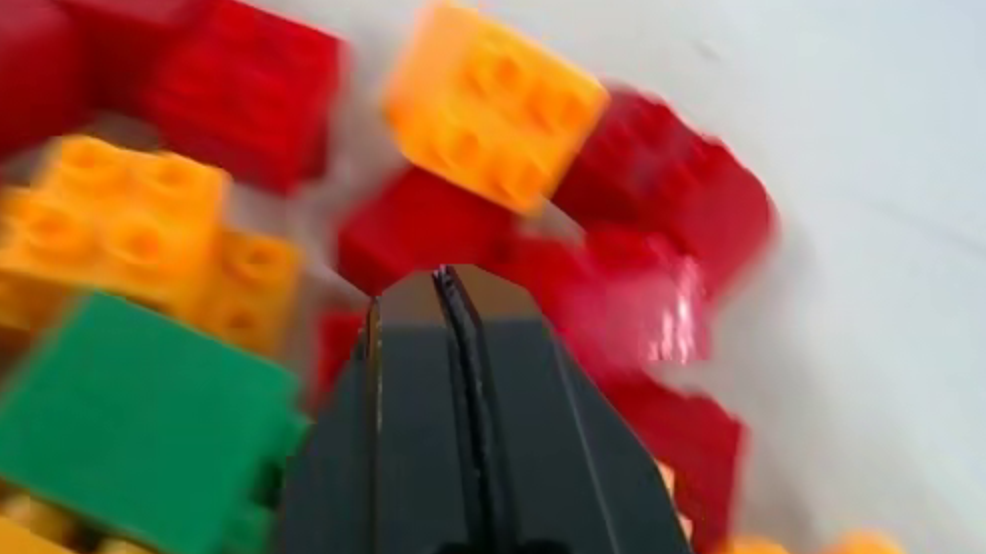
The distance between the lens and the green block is 4 inches.
